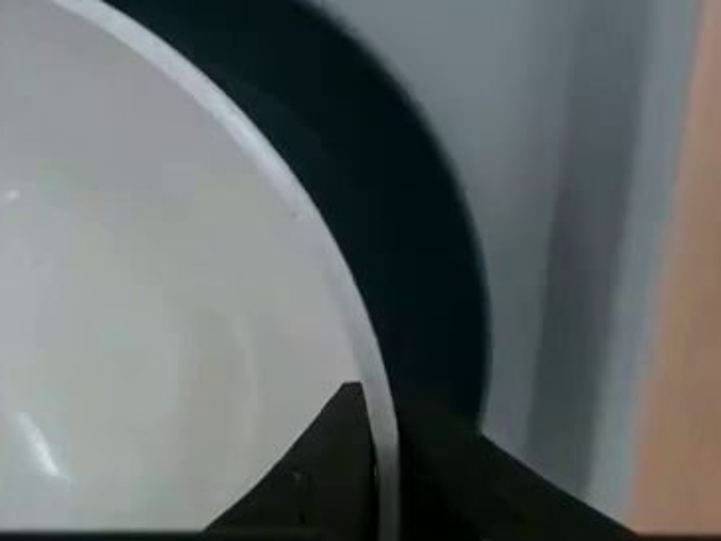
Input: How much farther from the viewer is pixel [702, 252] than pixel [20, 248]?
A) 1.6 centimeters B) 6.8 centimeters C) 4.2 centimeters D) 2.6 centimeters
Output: C
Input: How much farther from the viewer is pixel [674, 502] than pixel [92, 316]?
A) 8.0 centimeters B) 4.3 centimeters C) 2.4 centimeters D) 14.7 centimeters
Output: B
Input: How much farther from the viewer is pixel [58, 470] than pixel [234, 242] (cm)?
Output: 2.0 centimeters
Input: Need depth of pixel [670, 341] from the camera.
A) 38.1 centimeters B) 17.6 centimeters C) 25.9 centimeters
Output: B
